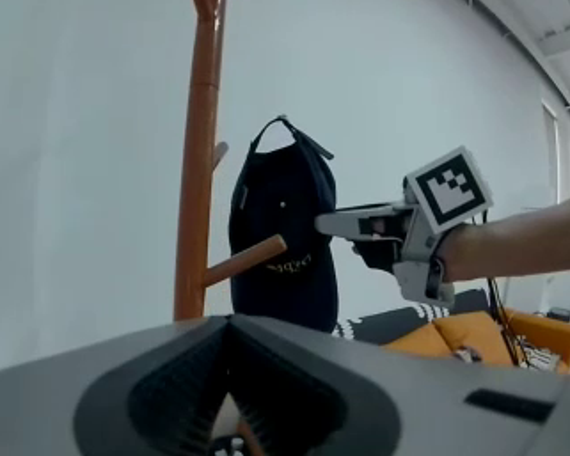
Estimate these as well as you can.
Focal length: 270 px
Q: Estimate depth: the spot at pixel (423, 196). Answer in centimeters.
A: The spot at pixel (423, 196) lies at roughly 26.0 cm from the camera.
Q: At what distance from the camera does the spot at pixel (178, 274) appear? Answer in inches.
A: The distance from the camera to the spot at pixel (178, 274) is 9.4 in.
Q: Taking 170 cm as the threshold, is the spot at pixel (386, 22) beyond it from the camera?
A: Nope.
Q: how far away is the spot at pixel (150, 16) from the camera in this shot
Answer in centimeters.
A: In camera coordinates, the spot at pixel (150, 16) has a depth of 57.9 cm.
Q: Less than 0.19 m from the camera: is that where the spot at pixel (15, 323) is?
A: Nope.
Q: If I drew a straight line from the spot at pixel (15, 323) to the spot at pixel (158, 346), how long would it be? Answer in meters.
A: The 3D distance between the spot at pixel (15, 323) and the spot at pixel (158, 346) comes to 0.786 m.
